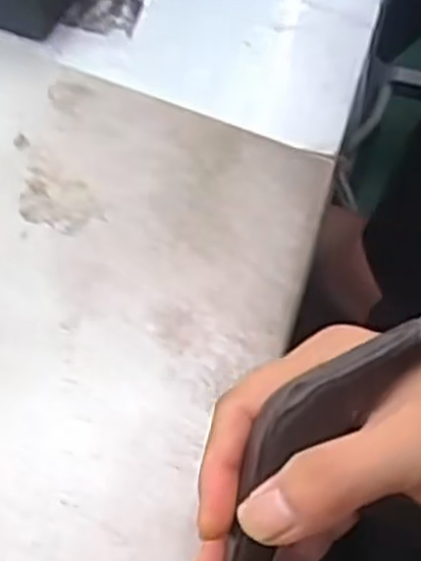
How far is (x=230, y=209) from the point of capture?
1.347ft

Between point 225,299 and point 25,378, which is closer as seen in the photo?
point 25,378

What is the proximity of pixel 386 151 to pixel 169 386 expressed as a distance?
3.681 ft

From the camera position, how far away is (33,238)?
38.9 centimetres

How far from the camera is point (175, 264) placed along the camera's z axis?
389mm

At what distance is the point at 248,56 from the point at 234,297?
0.502 ft

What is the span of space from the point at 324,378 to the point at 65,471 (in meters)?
0.125

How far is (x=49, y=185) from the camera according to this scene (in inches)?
15.95

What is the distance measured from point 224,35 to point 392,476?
0.972 ft

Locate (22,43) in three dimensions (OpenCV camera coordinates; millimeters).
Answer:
(-103, -126, 452)

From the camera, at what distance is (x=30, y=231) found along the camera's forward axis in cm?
39.1

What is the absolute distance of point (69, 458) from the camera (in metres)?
0.331

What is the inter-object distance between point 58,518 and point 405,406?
14.9 centimetres

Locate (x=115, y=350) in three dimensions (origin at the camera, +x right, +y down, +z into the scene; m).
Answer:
(-0.043, 0.032, 0.360)

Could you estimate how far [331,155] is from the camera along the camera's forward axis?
1.435 ft

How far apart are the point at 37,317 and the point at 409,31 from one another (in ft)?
2.334

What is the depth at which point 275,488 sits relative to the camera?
0.839ft

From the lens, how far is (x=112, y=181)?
41.0 centimetres

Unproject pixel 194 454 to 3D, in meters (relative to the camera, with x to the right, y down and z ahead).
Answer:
(-0.007, 0.075, 0.339)
